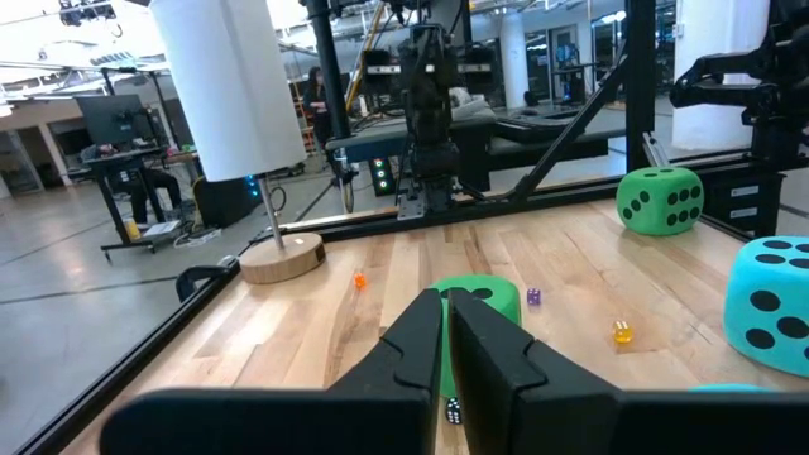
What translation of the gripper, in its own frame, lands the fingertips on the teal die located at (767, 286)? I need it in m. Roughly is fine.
0.25 to the right, 0.08 down and 0.16 forward
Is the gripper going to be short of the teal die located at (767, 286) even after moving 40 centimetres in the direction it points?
no
